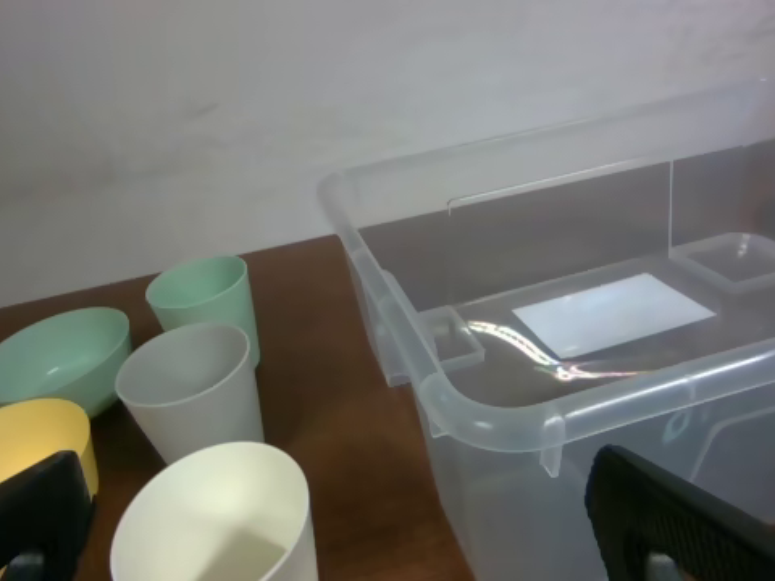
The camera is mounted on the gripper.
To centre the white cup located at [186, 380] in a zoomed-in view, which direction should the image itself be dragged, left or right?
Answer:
Right
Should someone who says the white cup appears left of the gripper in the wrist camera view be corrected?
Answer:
No
